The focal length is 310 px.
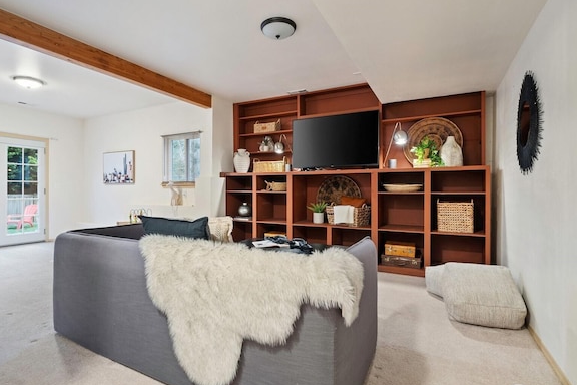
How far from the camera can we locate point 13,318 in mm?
2313

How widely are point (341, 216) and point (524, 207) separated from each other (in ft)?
6.21

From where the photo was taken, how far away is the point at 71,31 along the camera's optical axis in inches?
105

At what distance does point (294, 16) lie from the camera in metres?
2.50

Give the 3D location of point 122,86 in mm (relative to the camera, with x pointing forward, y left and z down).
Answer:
(4232, 2295, -1460)

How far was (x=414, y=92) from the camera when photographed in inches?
140

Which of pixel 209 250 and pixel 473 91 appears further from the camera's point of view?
pixel 473 91

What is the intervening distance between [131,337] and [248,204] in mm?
3385

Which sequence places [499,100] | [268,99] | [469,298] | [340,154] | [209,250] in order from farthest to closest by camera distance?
[268,99]
[340,154]
[499,100]
[469,298]
[209,250]

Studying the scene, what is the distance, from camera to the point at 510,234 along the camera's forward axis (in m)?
2.79

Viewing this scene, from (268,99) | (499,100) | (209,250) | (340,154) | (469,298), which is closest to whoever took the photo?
(209,250)

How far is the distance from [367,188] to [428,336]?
239 cm

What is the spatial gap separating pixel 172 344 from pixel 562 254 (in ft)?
6.65

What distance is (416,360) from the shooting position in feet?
6.00

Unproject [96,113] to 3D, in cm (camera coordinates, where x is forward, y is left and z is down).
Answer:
(576, 362, -148)

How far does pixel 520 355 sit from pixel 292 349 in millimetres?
1580

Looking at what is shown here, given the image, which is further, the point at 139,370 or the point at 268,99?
the point at 268,99

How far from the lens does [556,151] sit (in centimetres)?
173

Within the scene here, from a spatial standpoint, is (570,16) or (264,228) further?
(264,228)

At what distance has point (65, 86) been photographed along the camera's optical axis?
13.9 feet

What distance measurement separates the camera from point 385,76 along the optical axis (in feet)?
9.93

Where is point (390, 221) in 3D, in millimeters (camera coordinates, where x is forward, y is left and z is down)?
(4141, -1341, 378)

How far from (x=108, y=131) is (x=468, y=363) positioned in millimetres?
6430
